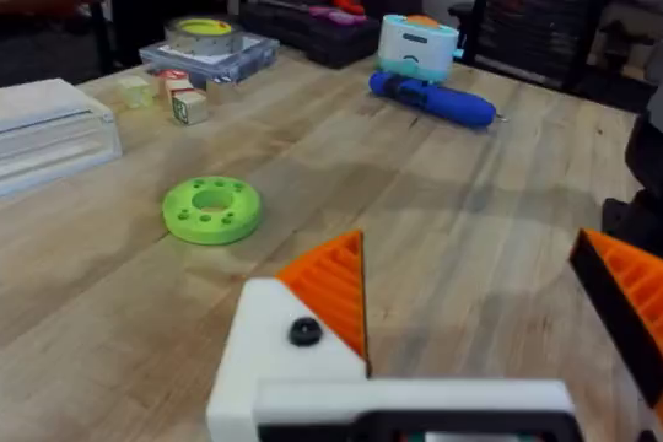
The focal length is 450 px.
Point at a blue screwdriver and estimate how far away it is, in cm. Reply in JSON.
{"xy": [462, 108], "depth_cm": 66.8}
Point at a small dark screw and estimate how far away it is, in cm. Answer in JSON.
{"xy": [307, 329], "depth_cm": 13.5}
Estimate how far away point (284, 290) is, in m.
0.153
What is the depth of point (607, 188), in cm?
59.7
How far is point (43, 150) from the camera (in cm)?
44.8
